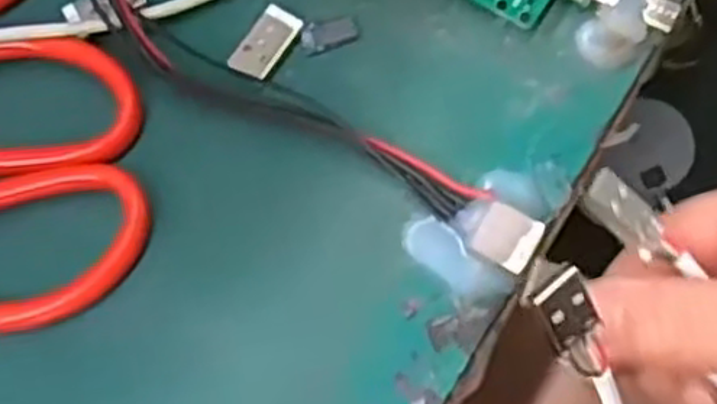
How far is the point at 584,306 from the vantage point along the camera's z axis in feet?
0.664

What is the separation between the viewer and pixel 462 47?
25.7 cm

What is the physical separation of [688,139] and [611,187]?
0.687m

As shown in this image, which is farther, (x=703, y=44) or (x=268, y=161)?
(x=703, y=44)

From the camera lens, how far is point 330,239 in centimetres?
24.9

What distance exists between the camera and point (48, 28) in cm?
26.2

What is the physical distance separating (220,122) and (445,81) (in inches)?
2.36

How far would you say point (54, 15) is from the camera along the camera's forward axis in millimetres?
269

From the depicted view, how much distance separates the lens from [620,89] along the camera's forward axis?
24.7 cm

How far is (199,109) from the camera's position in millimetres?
259

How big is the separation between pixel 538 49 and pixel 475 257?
60 mm

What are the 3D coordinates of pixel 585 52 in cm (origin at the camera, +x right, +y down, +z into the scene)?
(6.0, -3.9, 25.0)

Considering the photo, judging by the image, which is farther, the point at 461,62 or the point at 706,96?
the point at 706,96

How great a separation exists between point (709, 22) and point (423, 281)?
841mm

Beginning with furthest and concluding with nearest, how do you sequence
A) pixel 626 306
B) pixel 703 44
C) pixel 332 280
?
1. pixel 703 44
2. pixel 332 280
3. pixel 626 306

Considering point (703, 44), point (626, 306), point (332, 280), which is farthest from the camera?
point (703, 44)

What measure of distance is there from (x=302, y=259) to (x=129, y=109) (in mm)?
61

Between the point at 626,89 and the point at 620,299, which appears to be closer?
the point at 620,299

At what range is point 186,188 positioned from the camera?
255mm

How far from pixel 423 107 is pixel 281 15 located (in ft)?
0.154

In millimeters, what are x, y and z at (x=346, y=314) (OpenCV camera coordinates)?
(-3, 28, 242)

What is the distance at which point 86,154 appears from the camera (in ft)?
0.851

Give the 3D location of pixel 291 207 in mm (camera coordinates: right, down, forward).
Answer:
(-17, 1, 251)
